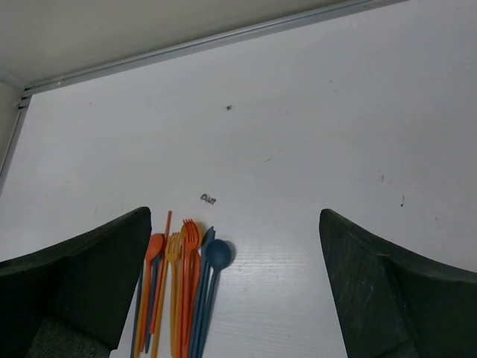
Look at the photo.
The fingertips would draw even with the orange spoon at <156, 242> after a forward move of 14.1 cm.
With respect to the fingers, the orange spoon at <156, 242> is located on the left.
